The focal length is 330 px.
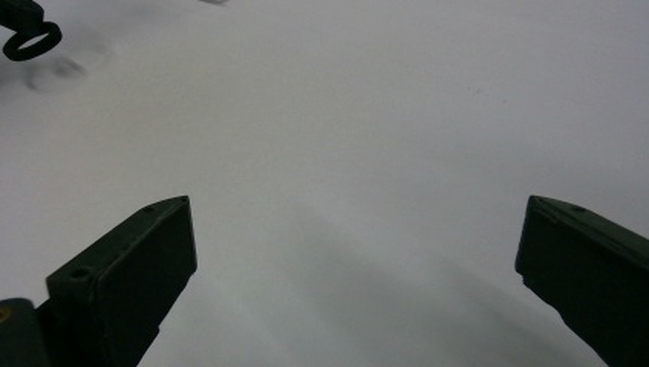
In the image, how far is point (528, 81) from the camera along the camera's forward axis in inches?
7.41

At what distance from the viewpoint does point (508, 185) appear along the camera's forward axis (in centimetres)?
15.0

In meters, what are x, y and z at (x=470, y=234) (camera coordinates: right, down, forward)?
(0.062, 0.021, 0.139)

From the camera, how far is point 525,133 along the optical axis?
0.546ft

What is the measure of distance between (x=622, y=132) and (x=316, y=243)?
0.155 metres

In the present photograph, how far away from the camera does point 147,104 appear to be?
233 mm

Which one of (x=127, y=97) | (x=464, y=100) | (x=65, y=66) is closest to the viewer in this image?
(x=464, y=100)

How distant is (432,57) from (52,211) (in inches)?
9.70

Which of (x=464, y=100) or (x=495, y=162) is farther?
(x=464, y=100)

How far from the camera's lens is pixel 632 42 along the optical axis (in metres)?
0.194

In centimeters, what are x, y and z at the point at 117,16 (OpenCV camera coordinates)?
(-21.9, -17.9, 35.1)

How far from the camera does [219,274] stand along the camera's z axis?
0.482ft

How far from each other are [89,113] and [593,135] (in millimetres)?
313

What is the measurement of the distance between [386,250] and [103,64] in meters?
0.292

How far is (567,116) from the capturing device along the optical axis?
16.9cm

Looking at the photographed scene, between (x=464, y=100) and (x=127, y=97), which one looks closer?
(x=464, y=100)

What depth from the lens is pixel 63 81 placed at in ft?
0.919
